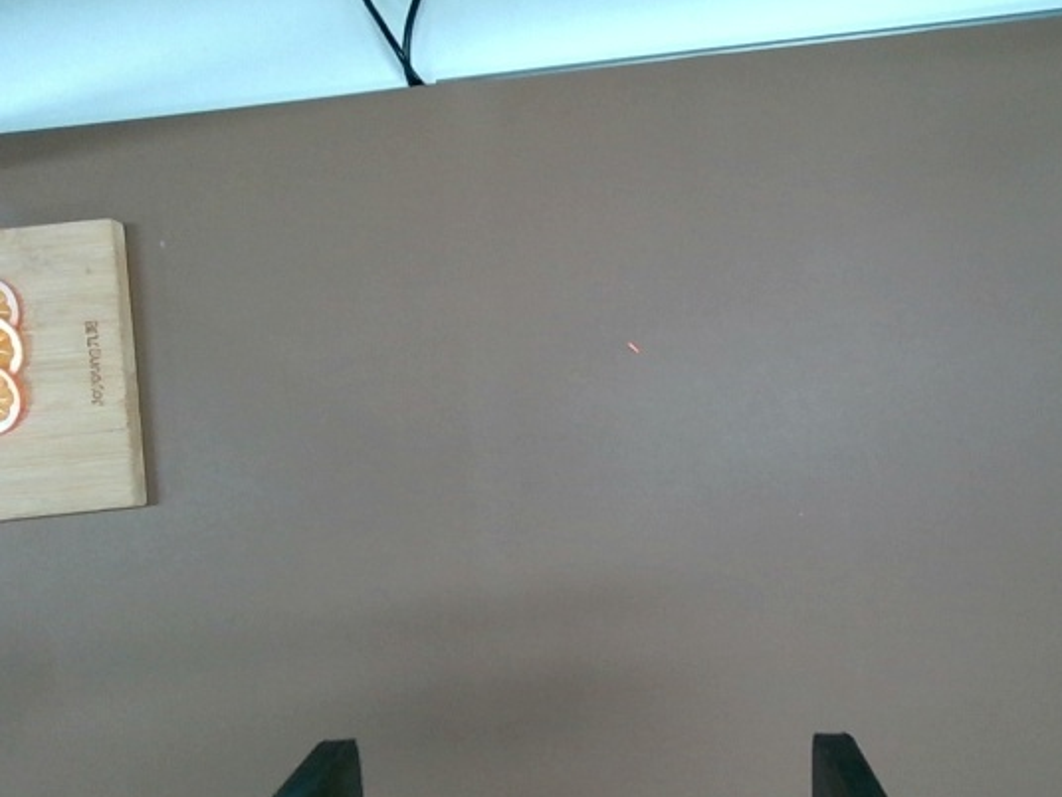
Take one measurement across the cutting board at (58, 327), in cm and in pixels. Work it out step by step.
Real span ≈ 23.8 cm
Edge pixels: (50, 226), (74, 512)
Apparent span = √((74 - 50)² + (512 - 226)²) = 287 px
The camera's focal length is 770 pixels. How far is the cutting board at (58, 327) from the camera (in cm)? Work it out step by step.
Distance = focal length · real span / apparent span = 770 · 23.8 / 287 = 63.9 cm
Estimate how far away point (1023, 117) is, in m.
0.632
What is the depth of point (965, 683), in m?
0.621
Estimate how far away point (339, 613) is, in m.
0.633
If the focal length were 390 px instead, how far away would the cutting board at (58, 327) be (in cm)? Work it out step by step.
Distance = focal length · real span / apparent span = 390 · 23.8 / 287 = 32.3 cm
